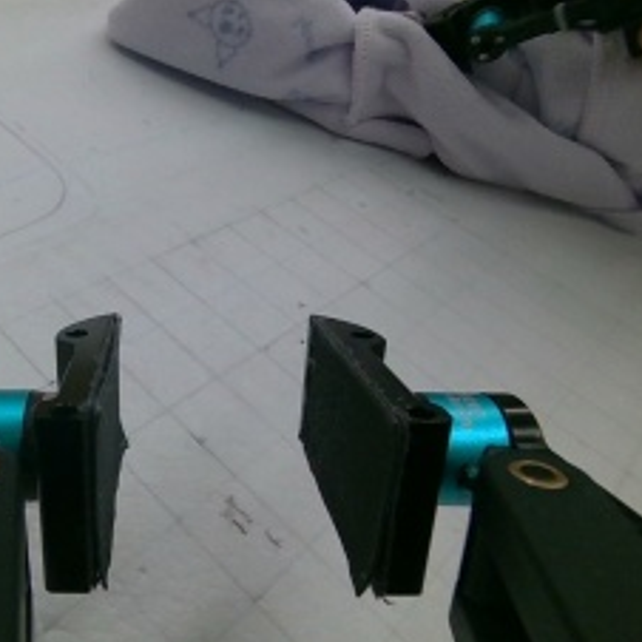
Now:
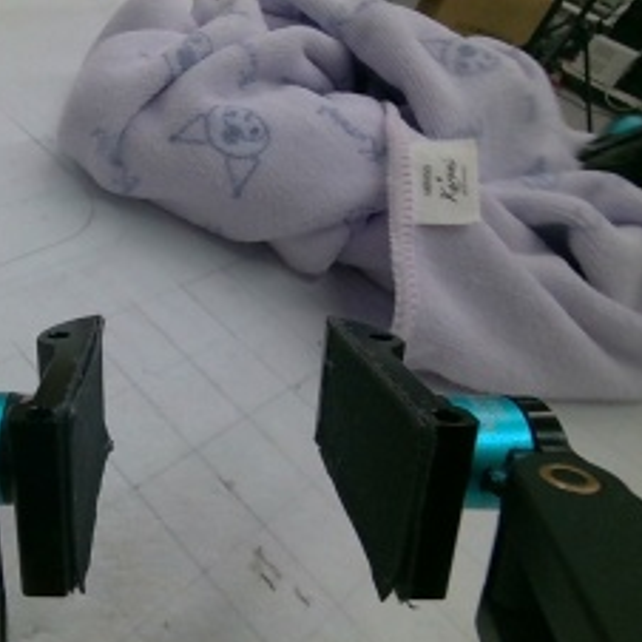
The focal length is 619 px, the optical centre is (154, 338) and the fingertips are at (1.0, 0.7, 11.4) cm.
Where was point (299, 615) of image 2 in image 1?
[270, 555]
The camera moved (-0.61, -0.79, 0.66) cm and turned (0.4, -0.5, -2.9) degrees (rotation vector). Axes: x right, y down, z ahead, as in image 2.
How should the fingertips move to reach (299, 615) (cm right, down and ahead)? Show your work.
In image 1: (270, 555)
Lens distortion: small
Without the rotation = (270, 555) rotated by (-0.4, 0.5, 2.9) degrees = (265, 566)
Parallax in y = 566 - 615 = -49 px
Pixels from centre = 566 - 338 = 228 px
Depth = (focal length · move down - pixels from centre · move ahead) / parallax = (619 · (-0.79) - 228 · 0.66) / (-49) = (-489.01 - 150.48) / (-49) = -639.49 / (-49) = 13.1 cm
Right of the camera = (x - centre x) · depth / focal length = (299 - 154) · 13.1 / 619 = 3.1 cm
Down from the camera = (y - centre y) · depth / focal length = (615 - 338) · 13.1 / 619 = 5.9 cm
Offset = (right, down, depth) - fingertips = (3.1, 5.9, 13.1) - (1.0, 0.7, 11.4) = (2.1, 5.2, 1.7) cm
Would closing now pinch that exact spot? no
